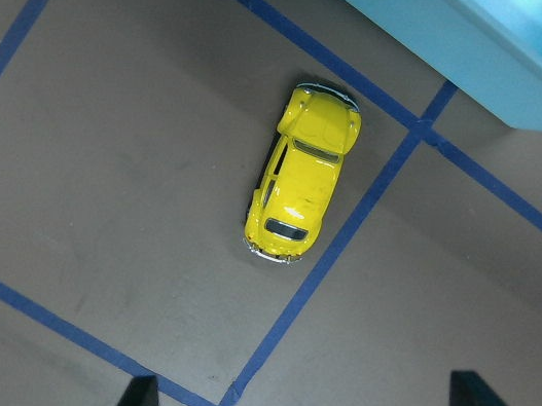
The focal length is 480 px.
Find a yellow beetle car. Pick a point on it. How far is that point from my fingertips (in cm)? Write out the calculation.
Where the fingertips would meet: at (301, 386), depth ~ 16.0 cm
Yellow beetle car: at (319, 125), depth ~ 28.5 cm
Forward = object depth - fingertip depth = 28.5 - 16.0 = 12.5 cm
Right of the fingertips ~ 1.9 cm
Down from the fingertips ~ -10.9 cm
Straight-line distance = sqrt(forward**2 + right**2 + down**2) = sqrt(12.5**2 + 1.9**2 + (-10.9)**2) = 16.7 cm
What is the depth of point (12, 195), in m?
0.295
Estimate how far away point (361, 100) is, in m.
0.313
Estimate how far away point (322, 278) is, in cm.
32.6
